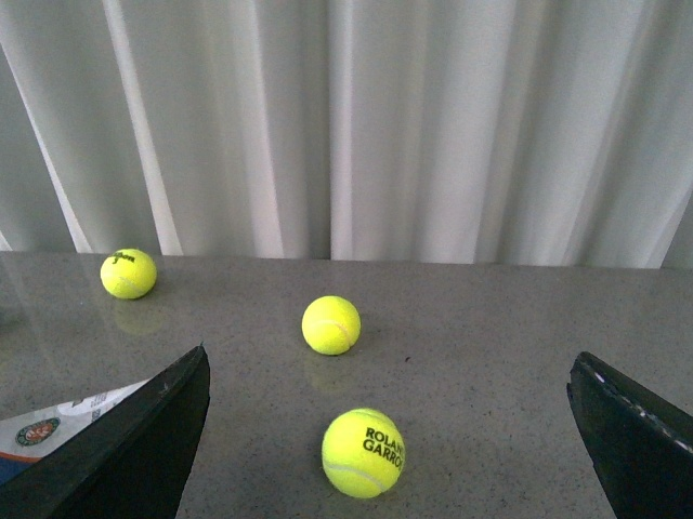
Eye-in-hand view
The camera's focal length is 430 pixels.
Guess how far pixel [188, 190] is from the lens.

I'd say 65.5 centimetres.

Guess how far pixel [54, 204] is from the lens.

I'd say 68.5 centimetres.

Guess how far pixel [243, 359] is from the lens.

I'd say 49.4 centimetres.

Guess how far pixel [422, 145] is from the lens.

I'd say 62.4 centimetres.

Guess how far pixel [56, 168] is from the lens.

I'd say 61.4 centimetres.

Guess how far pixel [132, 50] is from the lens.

I'd say 52.4 centimetres.

